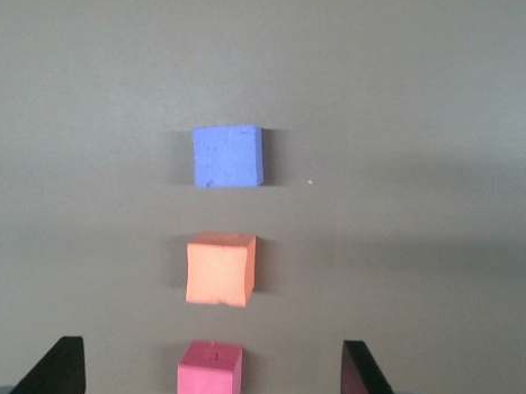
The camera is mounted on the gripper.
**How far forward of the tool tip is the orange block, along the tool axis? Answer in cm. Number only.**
27.7

